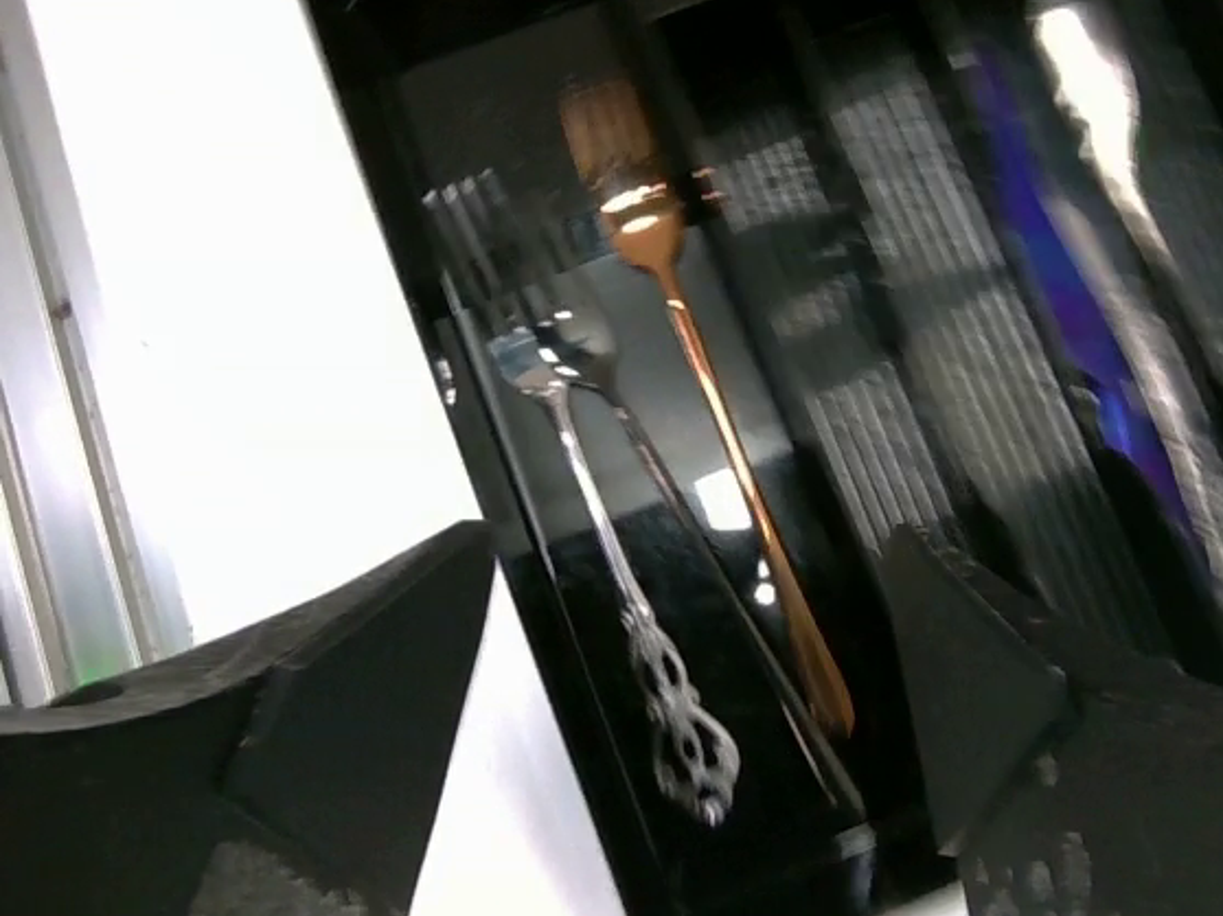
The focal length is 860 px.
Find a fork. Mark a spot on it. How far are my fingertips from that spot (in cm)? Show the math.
Where the fingertips would meet: at (686, 545), depth ≈ 14.9 cm
Fork: at (498, 253), depth ≈ 27.3 cm
Forward = object depth − fingertip depth = 27.3 − 14.9 = 12.4 cm
Right of the fingertips ≈ -6.5 cm
Down from the fingertips ≈ -7.7 cm
Distance = √(forward² + right² + down²) = √(12.4² + (-6.5)² + (-7.7)²) = 16.0 cm
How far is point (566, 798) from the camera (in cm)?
25.5
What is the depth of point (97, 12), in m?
0.292
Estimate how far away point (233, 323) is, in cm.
27.5
